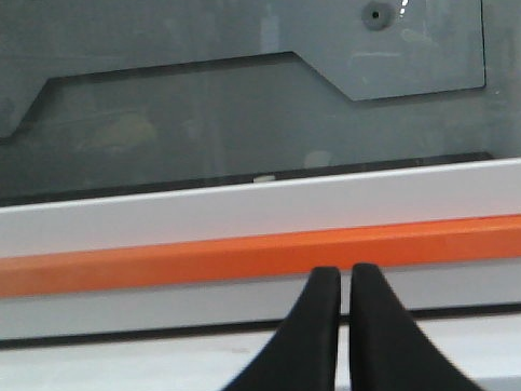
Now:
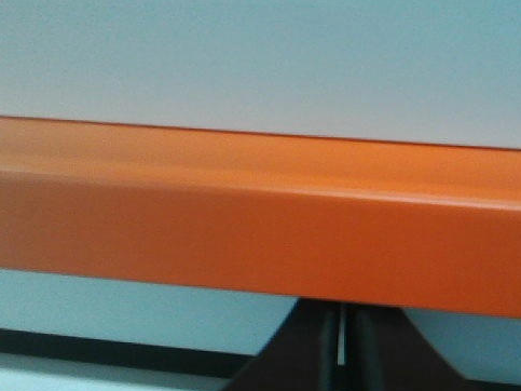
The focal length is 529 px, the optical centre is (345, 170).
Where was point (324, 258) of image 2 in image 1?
[310, 246]
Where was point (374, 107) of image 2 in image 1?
[320, 207]
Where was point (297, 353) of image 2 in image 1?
on the gripper
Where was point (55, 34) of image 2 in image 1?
[228, 197]
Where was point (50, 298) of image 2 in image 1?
[210, 295]
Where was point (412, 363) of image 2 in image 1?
on the gripper
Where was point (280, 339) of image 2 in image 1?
on the gripper
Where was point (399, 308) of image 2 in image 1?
on the gripper
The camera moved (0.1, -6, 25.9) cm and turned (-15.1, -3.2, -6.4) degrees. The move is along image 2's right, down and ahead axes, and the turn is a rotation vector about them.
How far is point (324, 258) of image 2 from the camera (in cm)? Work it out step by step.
Match in image 1: (310, 246)
Lens distortion: small
With the camera's turn undone = (310, 246) rotated by (15.1, 3.2, 6.4) degrees = (339, 103)
Parallax in y = 103 - 258 = -155 px
Pixels from centre = 103 - 170 = -67 px
Depth = (focal length × move down - pixels from centre × move ahead) / parallax = (529 × (-6) - (-67) × 25.9) / (-155) = (-3174 - (-1735.3)) / (-155) = -1438.7 / (-155) = 9.3 cm
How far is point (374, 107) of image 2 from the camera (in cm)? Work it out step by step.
Match in image 1: (320, 207)
Lens distortion: small
With the camera's turn undone = (320, 207) rotated by (15.1, 3.2, 6.4) degrees = (353, 65)
Parallax in y = 65 - 107 = -42 px
Pixels from centre = 65 - 170 = -105 px
Depth = (focal length × move down - pixels from centre × move ahead) / parallax = (529 × (-6) - (-105) × 25.9) / (-42) = (-3174 - (-2719.5)) / (-42) = -454.5 / (-42) = 10.8 cm
